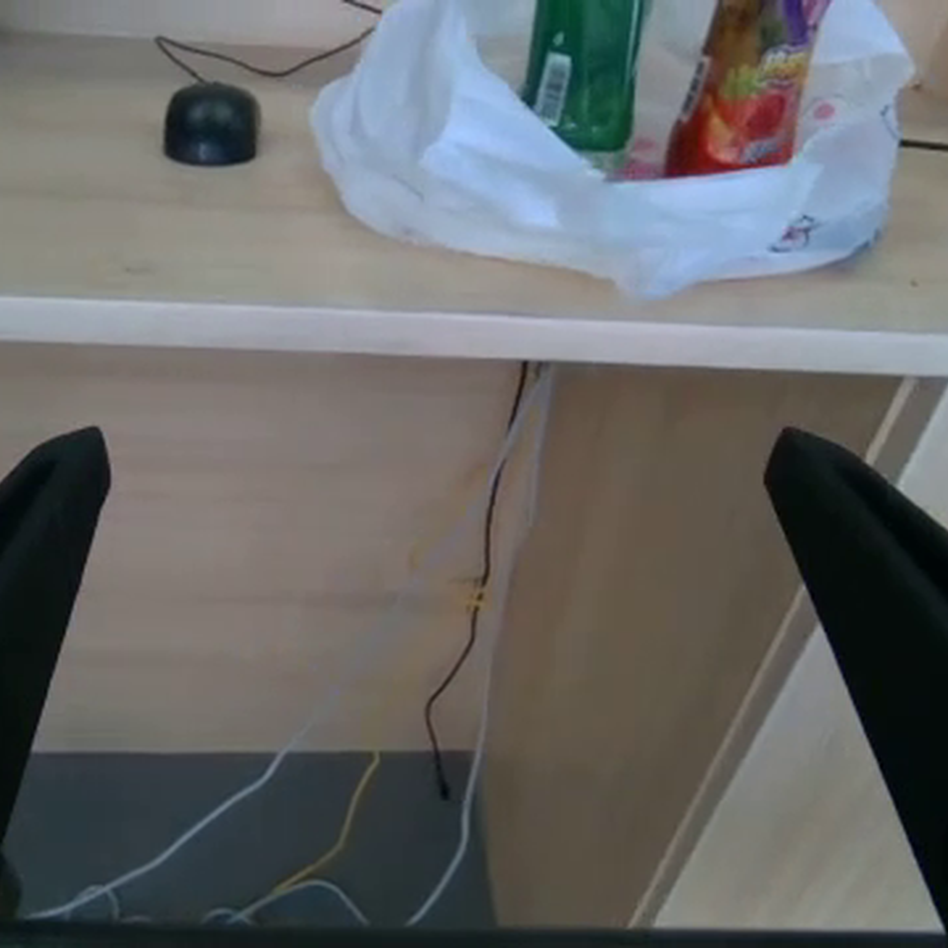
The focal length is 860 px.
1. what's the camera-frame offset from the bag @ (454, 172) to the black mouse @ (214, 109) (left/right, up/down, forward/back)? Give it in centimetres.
left by 11.5, up by 9.2, forward by 14.9
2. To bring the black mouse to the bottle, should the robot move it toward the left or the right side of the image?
right
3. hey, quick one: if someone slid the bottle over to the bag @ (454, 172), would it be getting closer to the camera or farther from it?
closer
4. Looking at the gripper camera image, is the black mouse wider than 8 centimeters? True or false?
false
